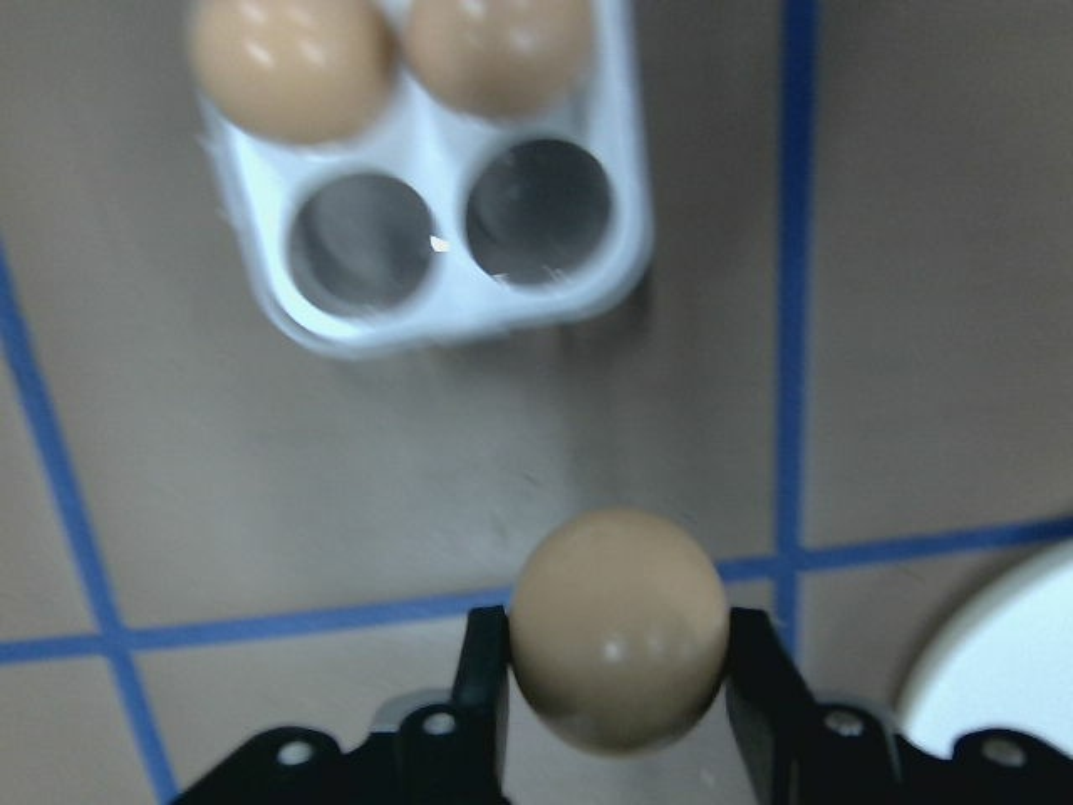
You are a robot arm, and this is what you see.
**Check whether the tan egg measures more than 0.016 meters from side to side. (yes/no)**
yes

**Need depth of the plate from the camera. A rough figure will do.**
0.31 meters

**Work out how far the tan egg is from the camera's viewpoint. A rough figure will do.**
0.13 meters

